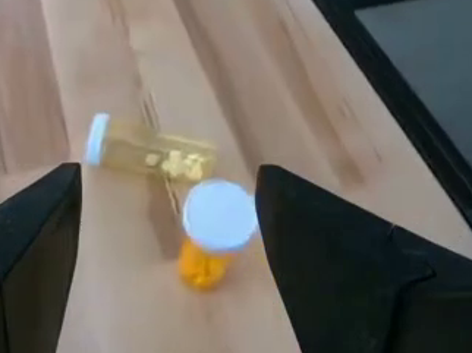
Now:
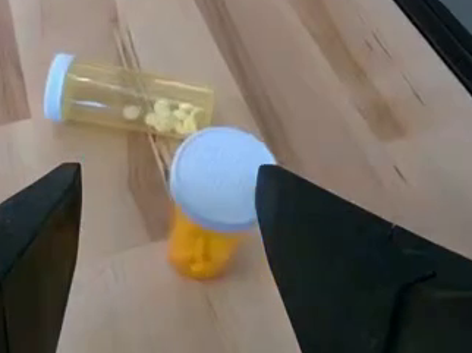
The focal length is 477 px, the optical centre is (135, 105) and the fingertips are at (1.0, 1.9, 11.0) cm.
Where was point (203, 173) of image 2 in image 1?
[205, 211]
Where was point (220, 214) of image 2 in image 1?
[218, 240]
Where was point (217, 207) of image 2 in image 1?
[216, 234]
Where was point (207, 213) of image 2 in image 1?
[208, 238]
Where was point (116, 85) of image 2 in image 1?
[140, 140]
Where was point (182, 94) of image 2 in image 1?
[191, 148]
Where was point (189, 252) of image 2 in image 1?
[193, 269]
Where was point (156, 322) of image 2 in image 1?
[166, 323]
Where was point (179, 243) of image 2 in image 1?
[186, 262]
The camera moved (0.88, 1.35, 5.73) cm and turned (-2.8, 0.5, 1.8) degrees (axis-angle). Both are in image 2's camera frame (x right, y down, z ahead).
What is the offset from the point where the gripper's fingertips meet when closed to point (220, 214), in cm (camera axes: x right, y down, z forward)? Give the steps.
Same point in image 1: (218, 240)
Lens distortion: small
Without the rotation = (218, 240) rotated by (2.8, -0.5, -1.8) degrees = (216, 212)
Disparity in x = 216 - 220 = -4 px, too small to triangulate
Estimated depth ~ 11.1 cm
Right of the camera = (x - centre x) * depth / focal length = (220 - 135) * 11.1 / 477 = 2.0 cm
Down from the camera = (y - centre y) * depth / focal length = (214 - 105) * 11.1 / 477 = 2.5 cm
Offset = (right, down, depth) - fingertips = (2.0, 2.5, 11.1) - (1.0, 1.9, 11.0) = (1.0, 0.6, 0.1) cm
Between the fingers? yes
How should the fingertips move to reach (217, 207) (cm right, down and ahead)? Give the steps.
Same point in image 1: (216, 234)
Lens distortion: small
Without the rotation = (216, 234) rotated by (2.8, -0.5, -1.8) degrees = (214, 207)
Disparity in x = 214 - 217 = -3 px, too small to triangulate
Estimated depth ~ 11.2 cm
Right of the camera = (x - centre x) * depth / focal length = (217 - 135) * 11.2 / 477 = 1.9 cm
Down from the camera = (y - centre y) * depth / focal length = (207 - 105) * 11.2 / 477 = 2.4 cm
Offset = (right, down, depth) - fingertips = (1.9, 2.4, 11.2) - (1.0, 1.9, 11.0) = (0.9, 0.5, 0.2) cm
Between the fingers? yes
